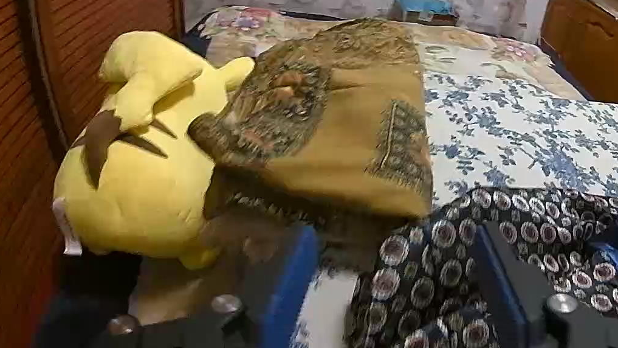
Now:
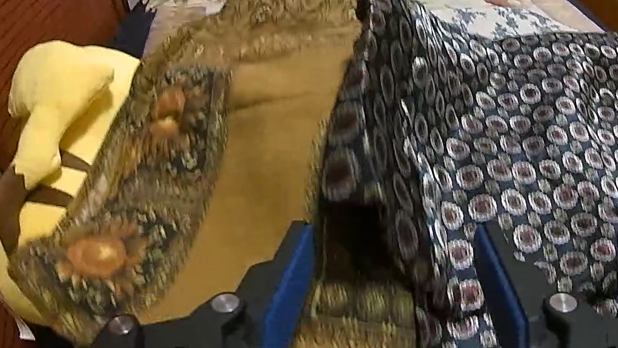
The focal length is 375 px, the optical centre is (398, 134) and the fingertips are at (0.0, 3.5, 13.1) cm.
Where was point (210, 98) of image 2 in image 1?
[317, 80]
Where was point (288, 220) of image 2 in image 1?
[368, 135]
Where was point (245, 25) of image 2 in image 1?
[333, 48]
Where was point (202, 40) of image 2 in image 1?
[303, 51]
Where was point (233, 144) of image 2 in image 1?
[331, 106]
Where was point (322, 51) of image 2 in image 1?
[387, 69]
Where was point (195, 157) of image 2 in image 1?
[305, 109]
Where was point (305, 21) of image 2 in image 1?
[374, 52]
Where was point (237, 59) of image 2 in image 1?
[330, 65]
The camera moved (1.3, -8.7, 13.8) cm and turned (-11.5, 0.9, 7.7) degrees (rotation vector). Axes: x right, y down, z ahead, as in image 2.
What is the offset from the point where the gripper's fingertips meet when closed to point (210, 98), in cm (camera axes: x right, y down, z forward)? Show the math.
Match in image 1: (317, 80)
Lens distortion: significant, but it mostly cancels in the depth
Corrected for the turn = (317, 80) rotated by (11.5, -0.9, -7.7) degrees = (295, 12)
Parallax in y = 12 − 98 = -86 px
Pixels from centre = 12 − 134 = -122 px
Depth = (focal length × move down − pixels from centre × move ahead) ÷ parallax = (375 × (-8.7) − (-122) × 13.8) ÷ (-86) = (-3262.5 − (-1683.6)) ÷ (-86) = -1578.9 ÷ (-86) = 18.4 cm
Right of the camera ≈ -10.2 cm
Down from the camera ≈ -2.0 cm
From the fingertips = (right, down, depth) − fingertips = (-10.2, -2.0, 18.4) − (0.0, 3.5, 13.1) = (-10.2, -5.5, 5.3) cm
Between the fingers? no
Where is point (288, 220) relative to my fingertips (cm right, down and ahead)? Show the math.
Match in image 1: (368, 135)
Lens distortion: small
Corrected for the turn = (368, 135) rotated by (11.5, -0.9, -7.7) degrees = (357, 63)
Parallax in y = 63 − 220 = -157 px
Pixels from centre = 63 − 134 = -71 px
Depth = (focal length × move down − pixels from centre × move ahead) ÷ parallax = (375 × (-8.7) − (-71) × 13.8) ÷ (-157) = (-3262.5 − (-979.8)) ÷ (-157) = -2282.7 ÷ (-157) = 14.5 cm
Right of the camera ≈ -4.5 cm
Down from the camera ≈ 3.5 cm
From the fingertips = (right, down, depth) − fingertips = (-4.5, 3.5, 14.5) − (0.0, 3.5, 13.1) = (-4.5, 0.0, 1.4) cm
Between the fingers? maybe
